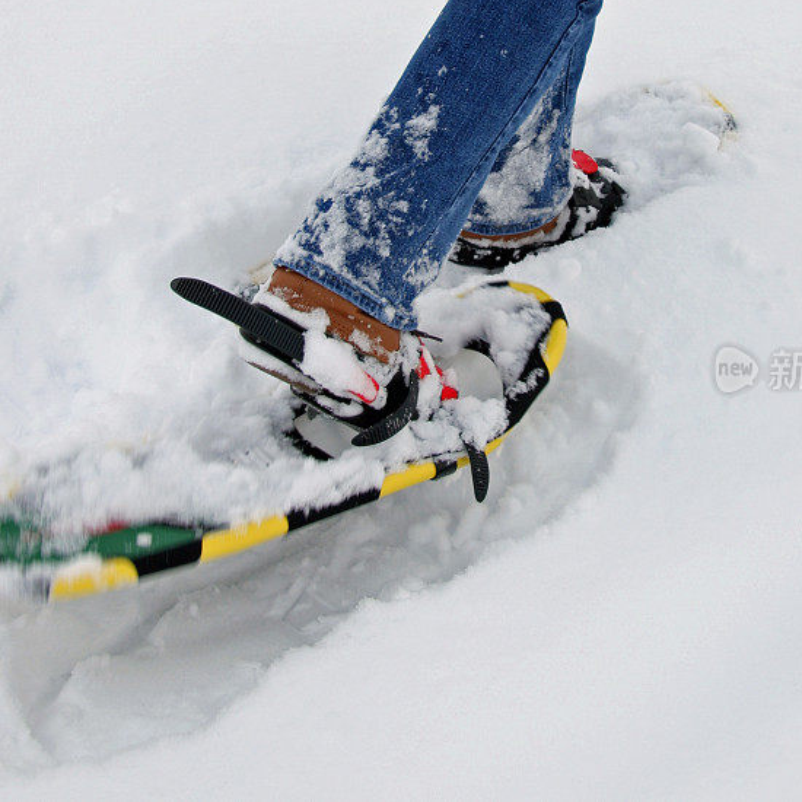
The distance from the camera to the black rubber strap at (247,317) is ninety-seven centimetres.
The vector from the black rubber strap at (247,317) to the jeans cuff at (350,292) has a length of twelve centimetres.
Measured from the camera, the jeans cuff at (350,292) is one hundred three centimetres away.
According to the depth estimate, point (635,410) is one hundred twenty-three centimetres from the camera.
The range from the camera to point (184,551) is ninety-four centimetres.
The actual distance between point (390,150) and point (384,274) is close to fourteen centimetres.
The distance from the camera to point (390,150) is one hundred two centimetres.
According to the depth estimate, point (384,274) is one hundred four centimetres from the camera.
